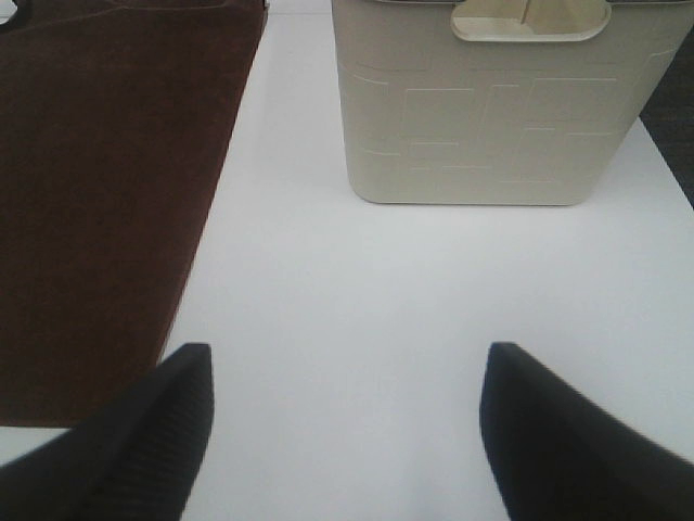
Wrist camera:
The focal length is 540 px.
To point the jaws dead-on at the cream bin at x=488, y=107, how much should they move horizontally and vertically in the gripper's frame?
Answer: Right 4.0 inches / up 1.0 inches.
Gripper needs to go left or right to reach the towel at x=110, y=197?
Answer: Left.
How far does the hand need to go straight ahead to be even with the towel?
Answer: About 14.2 inches.
Along the approach direction, how far is the cream bin past the fingertips?
Answer: About 11.0 inches.
